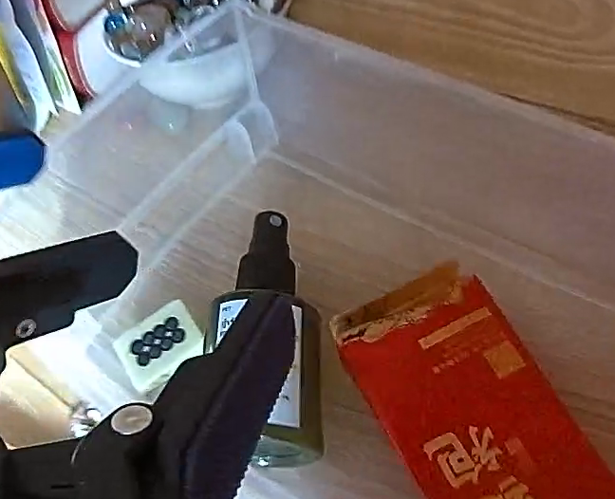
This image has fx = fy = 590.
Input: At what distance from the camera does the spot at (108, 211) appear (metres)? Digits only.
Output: 0.291
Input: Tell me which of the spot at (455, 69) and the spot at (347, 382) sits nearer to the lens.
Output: spot at (347, 382)
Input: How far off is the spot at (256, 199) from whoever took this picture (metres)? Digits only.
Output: 0.281
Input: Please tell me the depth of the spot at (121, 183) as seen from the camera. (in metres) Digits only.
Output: 0.301
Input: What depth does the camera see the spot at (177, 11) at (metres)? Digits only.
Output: 0.282
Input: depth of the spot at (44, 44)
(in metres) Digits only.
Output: 0.310
